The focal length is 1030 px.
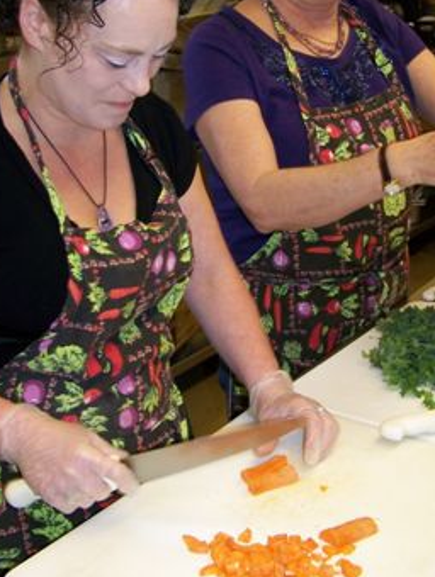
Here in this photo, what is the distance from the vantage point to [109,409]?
51.2 inches

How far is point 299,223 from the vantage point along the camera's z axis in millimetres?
1592

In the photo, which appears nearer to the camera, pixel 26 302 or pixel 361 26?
pixel 26 302

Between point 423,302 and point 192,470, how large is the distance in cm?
59

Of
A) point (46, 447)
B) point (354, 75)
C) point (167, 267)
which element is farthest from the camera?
point (354, 75)

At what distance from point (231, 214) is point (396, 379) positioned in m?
0.47

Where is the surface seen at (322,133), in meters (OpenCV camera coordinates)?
(0.17, -0.26, 1.71)

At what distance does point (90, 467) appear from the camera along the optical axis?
1.11 meters

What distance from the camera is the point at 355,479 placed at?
1.22m

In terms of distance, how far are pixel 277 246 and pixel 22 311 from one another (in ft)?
1.97

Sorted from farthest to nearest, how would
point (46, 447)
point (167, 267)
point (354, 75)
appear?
point (354, 75) → point (167, 267) → point (46, 447)

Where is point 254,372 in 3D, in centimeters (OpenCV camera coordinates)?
(5, 12, 144)

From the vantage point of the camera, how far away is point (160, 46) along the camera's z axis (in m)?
1.17

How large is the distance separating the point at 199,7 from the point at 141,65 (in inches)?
93.2

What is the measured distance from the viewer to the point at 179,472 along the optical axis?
4.02 feet

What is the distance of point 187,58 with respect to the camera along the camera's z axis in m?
1.69

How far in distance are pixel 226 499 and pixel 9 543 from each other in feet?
1.03

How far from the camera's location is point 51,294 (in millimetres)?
1235

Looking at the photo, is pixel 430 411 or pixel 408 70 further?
pixel 408 70

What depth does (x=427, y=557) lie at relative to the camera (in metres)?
1.07

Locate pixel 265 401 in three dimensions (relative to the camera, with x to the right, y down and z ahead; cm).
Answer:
(6, 15, 138)

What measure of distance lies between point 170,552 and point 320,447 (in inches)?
9.7

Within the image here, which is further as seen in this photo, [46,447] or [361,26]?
[361,26]
